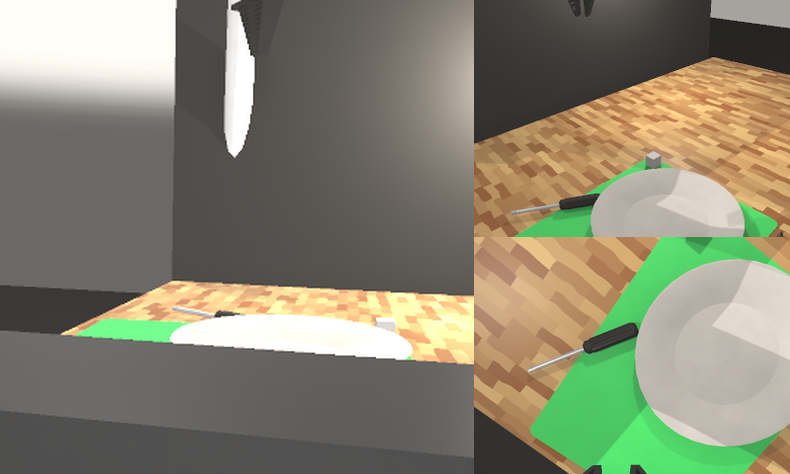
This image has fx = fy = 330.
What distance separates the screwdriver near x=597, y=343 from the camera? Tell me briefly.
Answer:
It's 40.2 centimeters away.
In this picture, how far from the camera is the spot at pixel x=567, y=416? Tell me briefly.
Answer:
The depth is 44.2 centimeters.
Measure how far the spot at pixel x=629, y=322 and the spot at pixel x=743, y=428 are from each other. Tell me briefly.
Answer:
I'd say 19.8 centimeters.
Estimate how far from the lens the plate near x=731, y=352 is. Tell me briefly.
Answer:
It's roughly 40.6 centimeters from the lens.
